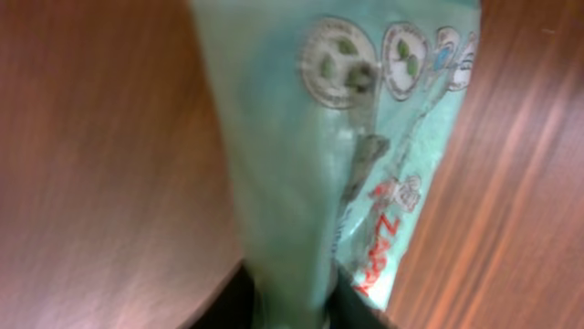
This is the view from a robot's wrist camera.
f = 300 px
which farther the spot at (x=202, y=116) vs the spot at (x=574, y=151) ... The spot at (x=574, y=151).
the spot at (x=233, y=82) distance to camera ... 128 mm.
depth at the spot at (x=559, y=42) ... 179 mm.
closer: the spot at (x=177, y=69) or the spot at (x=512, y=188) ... The spot at (x=177, y=69).
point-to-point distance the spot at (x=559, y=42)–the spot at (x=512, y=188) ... 93 mm.
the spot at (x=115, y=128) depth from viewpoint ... 122 mm.
